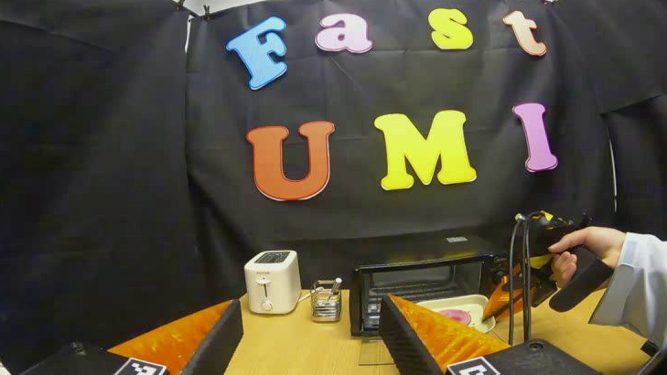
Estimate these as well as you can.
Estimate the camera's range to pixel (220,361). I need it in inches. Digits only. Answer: 3.9
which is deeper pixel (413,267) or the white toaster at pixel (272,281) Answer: white toaster at pixel (272,281)
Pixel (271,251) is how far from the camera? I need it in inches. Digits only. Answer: 32.2
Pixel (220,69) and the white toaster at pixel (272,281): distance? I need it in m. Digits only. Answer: 0.939
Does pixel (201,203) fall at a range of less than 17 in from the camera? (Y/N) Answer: N.
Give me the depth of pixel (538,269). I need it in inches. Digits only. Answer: 12.5
